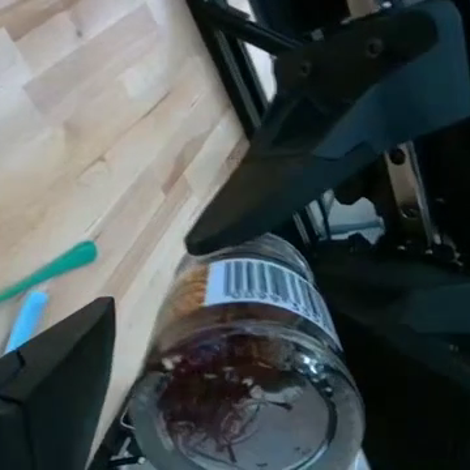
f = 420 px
Is 9.9 centimetres more than the distance from the fingertips to the spice jar located at (x=250, y=353)?
Answer:
Yes.
